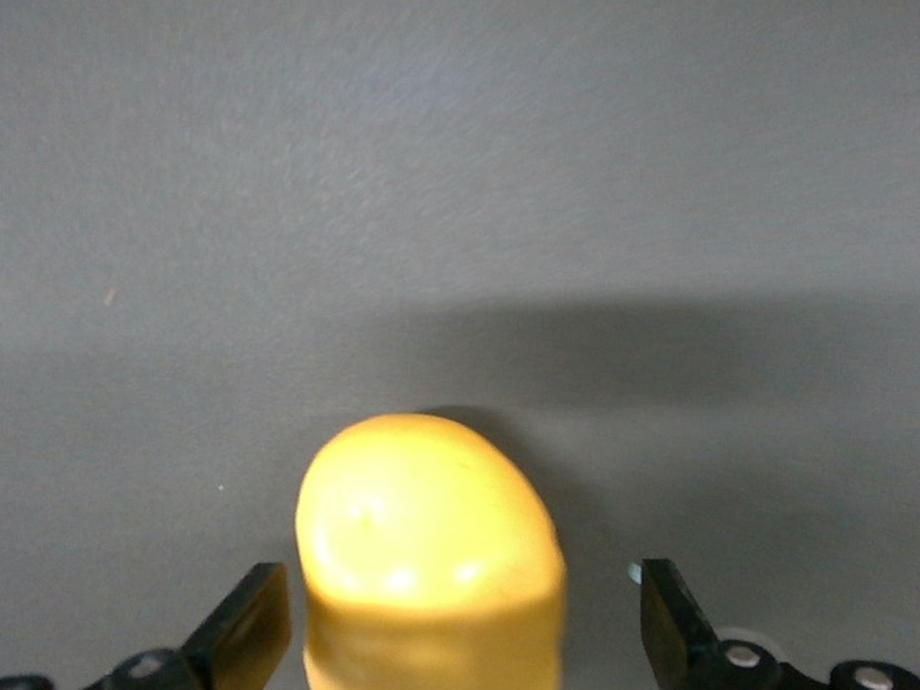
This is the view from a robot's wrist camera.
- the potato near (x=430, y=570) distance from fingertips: 4.2cm
